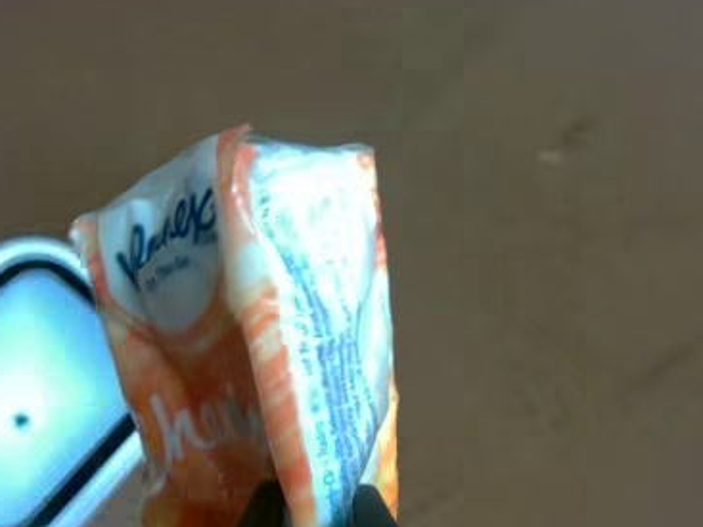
[request] Where along the depth axis is the spot at pixel [619, 434], counting from the camera? Measure in cm. Format: JSON
[reply] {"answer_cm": 27.8}
[request] Kindly provide the distance between the spot at pixel [368, 480] and the spot at pixel [456, 351]. Measure in cm. Format: JSON
[reply] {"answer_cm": 19.0}
[request] Between the spot at pixel [648, 386] and the spot at pixel [506, 129], which is further from where the shot was taken? Format: JSON
[reply] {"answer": "spot at pixel [648, 386]"}
[request] How far is the spot at pixel [675, 368] away from the spot at pixel [648, 386]? Measure in cm. Format: JSON
[reply] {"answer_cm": 1.4}
[request] Straight-line distance, the spot at pixel [619, 434] to the spot at pixel [506, 129]? Measure in cm. Format: JSON
[reply] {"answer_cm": 15.3}
[request] Work out whether the spot at pixel [665, 470] or the spot at pixel [368, 480] is the more distant one. Format: JSON
[reply] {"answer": "spot at pixel [665, 470]"}
[request] What is the distance between the camera and the spot at pixel [456, 351]? Measure in cm. Format: JSON
[reply] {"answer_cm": 27.4}
